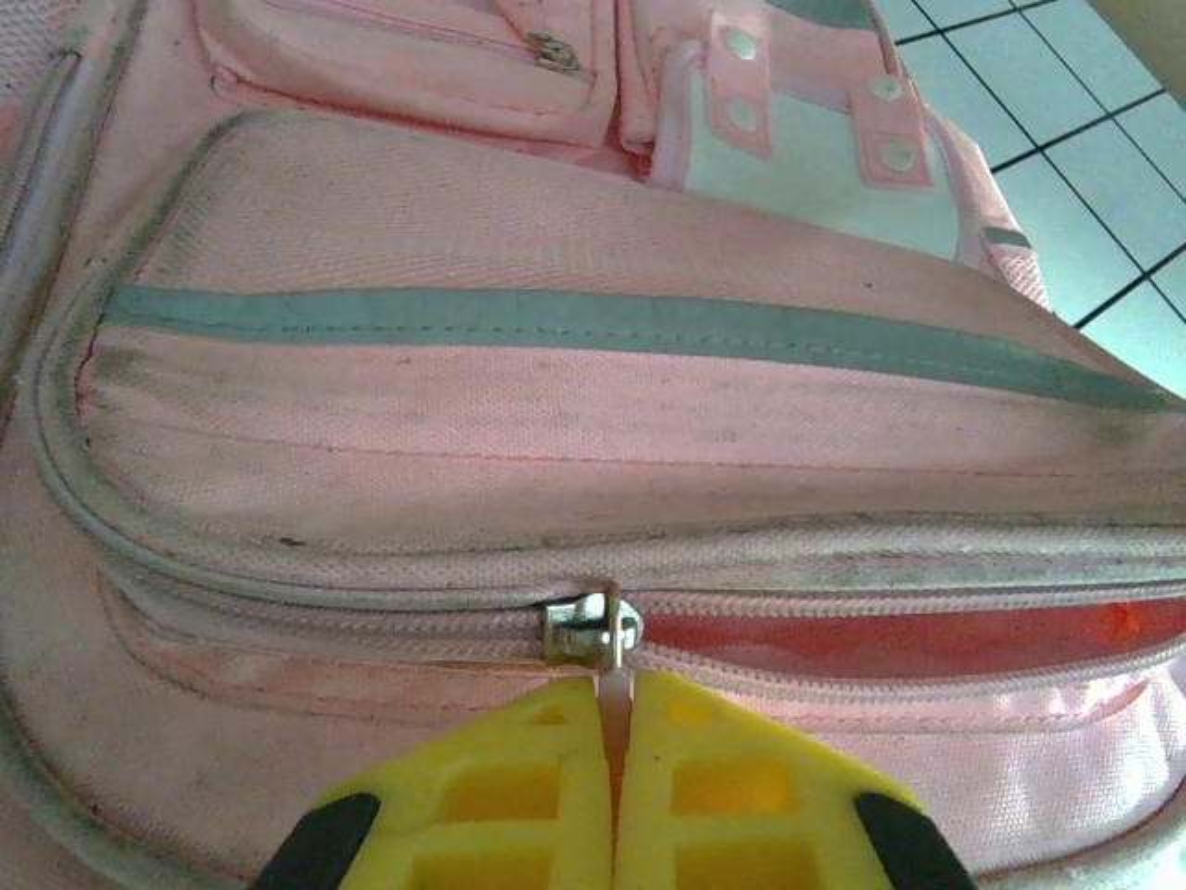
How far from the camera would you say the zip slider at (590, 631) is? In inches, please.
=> About 3.7 inches
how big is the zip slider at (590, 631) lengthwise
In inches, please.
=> About 0.5 inches
